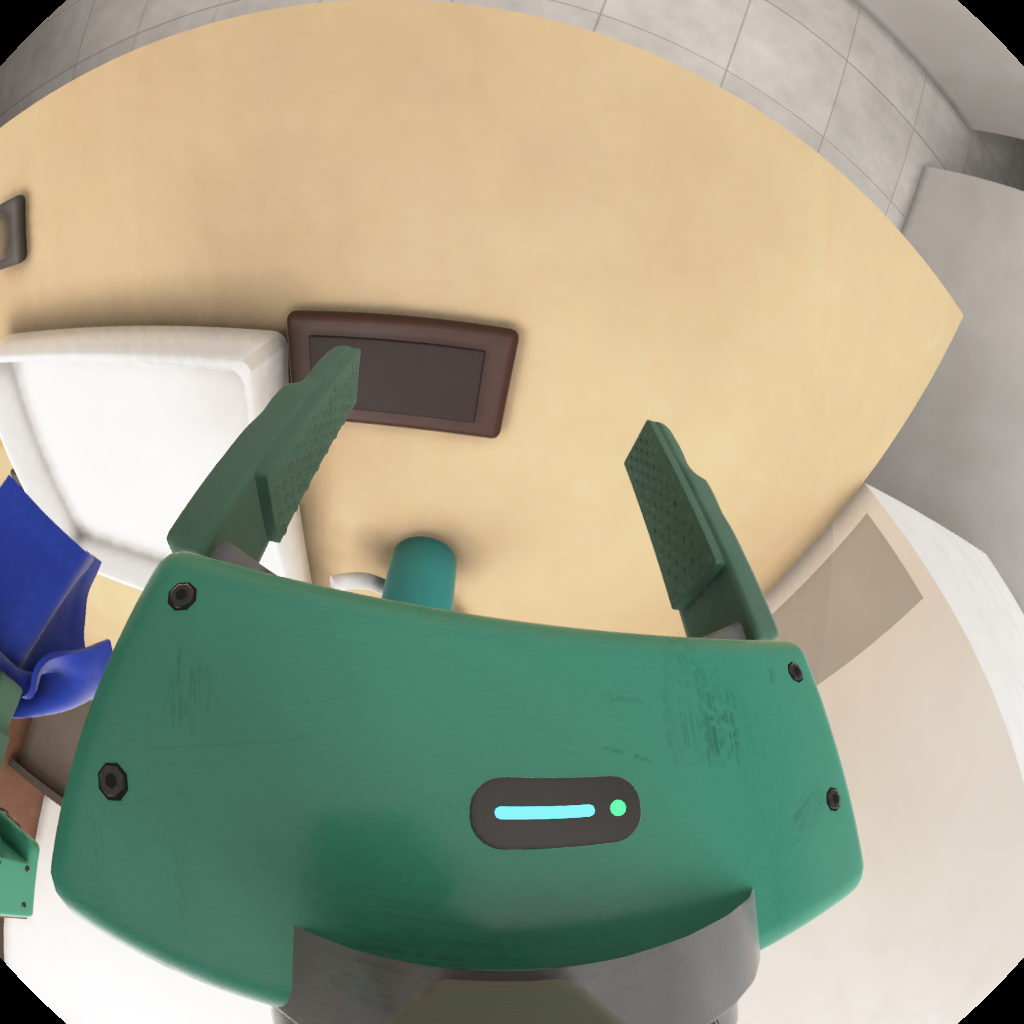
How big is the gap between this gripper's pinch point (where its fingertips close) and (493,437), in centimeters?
15.5

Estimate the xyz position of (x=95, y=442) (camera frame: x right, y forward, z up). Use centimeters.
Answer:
(-44.7, 27.1, 7.5)

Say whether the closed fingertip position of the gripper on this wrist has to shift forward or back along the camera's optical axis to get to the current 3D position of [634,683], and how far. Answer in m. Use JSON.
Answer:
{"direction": "back", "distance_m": 0.093}

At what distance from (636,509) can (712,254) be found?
227mm

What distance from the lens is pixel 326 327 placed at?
230mm

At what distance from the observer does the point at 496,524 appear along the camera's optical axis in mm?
371

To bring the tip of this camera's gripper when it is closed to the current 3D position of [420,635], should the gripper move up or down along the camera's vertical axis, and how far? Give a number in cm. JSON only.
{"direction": "down", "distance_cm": 5.2}

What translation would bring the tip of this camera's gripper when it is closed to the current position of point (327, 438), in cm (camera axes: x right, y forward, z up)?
(-5.1, -3.1, -1.6)

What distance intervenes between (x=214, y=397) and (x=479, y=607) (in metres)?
0.349

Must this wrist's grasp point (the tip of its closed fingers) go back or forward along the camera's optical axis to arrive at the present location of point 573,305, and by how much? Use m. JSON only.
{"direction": "forward", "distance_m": 0.098}

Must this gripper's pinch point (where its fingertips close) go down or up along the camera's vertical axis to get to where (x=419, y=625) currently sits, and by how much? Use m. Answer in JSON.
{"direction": "down", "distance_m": 0.051}

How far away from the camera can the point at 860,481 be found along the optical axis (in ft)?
1.114

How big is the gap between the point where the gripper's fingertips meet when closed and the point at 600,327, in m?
0.152

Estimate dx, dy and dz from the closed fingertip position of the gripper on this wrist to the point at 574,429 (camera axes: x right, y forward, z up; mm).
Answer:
(51, 163, 26)

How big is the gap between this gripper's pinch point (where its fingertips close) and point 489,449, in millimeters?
176

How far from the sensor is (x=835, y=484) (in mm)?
343

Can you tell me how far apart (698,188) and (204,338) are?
0.339 m

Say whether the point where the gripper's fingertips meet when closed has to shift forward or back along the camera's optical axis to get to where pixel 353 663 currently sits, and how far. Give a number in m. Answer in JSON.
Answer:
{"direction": "back", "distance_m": 0.101}

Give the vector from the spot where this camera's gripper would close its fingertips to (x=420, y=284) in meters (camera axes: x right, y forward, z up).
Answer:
(-0.055, 0.086, 0.107)

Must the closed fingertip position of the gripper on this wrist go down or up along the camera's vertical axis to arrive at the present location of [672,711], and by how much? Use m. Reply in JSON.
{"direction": "down", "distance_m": 0.063}
